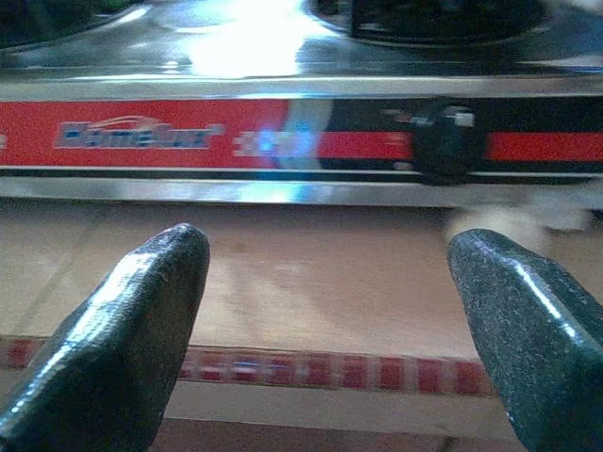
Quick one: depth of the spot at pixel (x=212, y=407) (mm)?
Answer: 227 millimeters
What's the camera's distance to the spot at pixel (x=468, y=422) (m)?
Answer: 0.208 meters
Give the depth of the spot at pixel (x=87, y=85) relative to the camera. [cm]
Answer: 25.9 centimeters
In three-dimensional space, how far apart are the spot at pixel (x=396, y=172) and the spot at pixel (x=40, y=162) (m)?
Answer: 0.247 meters
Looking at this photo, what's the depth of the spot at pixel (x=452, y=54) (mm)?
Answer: 257 millimeters
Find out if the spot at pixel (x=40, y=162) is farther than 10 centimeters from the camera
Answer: yes
